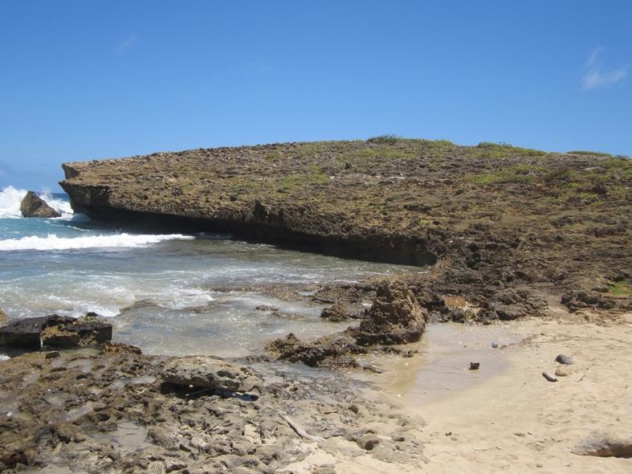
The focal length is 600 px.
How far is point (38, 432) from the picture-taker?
5160mm

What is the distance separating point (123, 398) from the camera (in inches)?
233

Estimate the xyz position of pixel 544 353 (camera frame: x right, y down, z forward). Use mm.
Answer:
(3055, 1549, 7969)

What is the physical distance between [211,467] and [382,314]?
459cm

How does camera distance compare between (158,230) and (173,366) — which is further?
(158,230)

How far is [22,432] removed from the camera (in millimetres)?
5148

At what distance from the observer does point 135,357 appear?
23.6 ft

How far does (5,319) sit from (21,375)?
2.82 m

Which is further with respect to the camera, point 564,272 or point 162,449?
point 564,272

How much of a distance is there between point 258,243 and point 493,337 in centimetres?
1287

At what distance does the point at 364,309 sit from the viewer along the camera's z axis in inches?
397

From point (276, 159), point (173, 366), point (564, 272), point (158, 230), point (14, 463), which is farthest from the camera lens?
point (276, 159)

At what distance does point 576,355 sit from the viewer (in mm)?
7707

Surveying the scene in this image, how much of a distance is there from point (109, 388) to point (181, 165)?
23.3m

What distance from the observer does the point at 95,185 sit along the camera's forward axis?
25.0 meters

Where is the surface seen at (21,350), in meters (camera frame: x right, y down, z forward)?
(-3.85, 1.48, 7.80)

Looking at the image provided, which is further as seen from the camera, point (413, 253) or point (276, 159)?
point (276, 159)

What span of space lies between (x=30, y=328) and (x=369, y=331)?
463cm

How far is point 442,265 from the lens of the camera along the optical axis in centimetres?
1454

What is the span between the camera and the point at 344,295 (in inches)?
464

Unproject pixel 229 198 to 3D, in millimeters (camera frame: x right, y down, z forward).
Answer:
(-3315, -1489, 22812)

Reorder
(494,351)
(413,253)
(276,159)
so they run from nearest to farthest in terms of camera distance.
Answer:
(494,351) → (413,253) → (276,159)

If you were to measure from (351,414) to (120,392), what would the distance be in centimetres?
238
